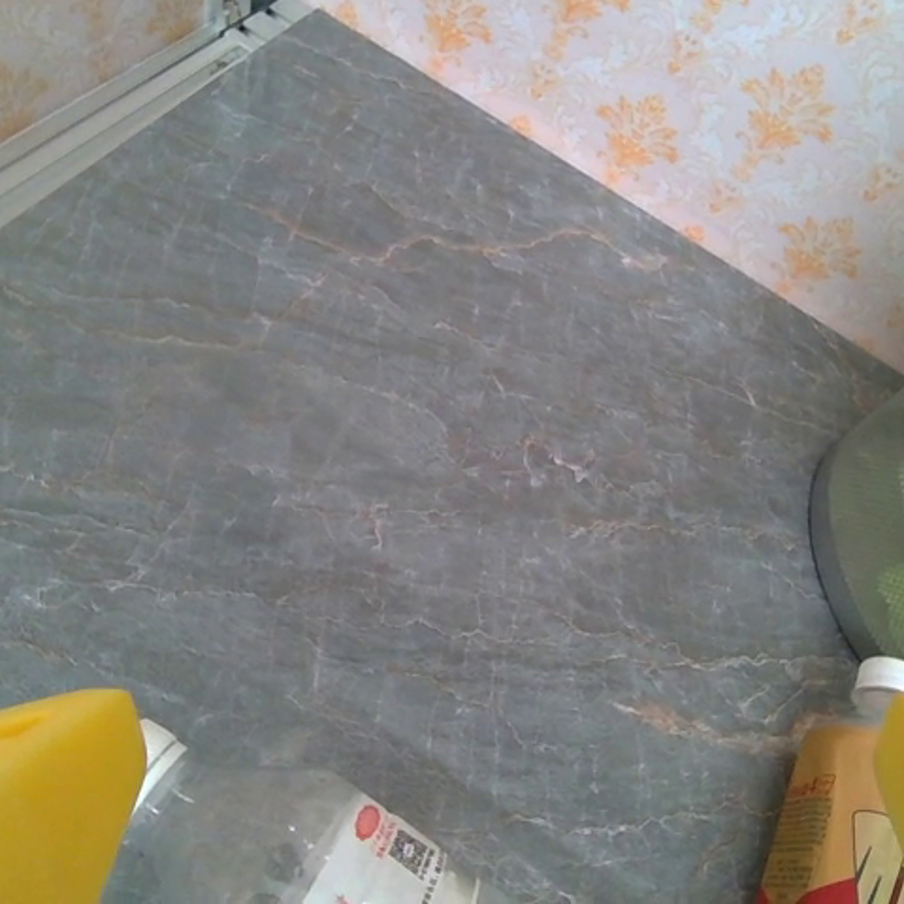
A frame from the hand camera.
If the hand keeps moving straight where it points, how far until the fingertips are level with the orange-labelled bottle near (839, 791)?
138 mm forward.
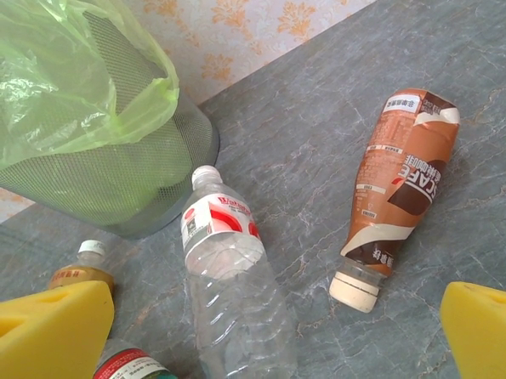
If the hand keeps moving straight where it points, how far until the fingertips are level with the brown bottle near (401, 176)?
134 mm forward.
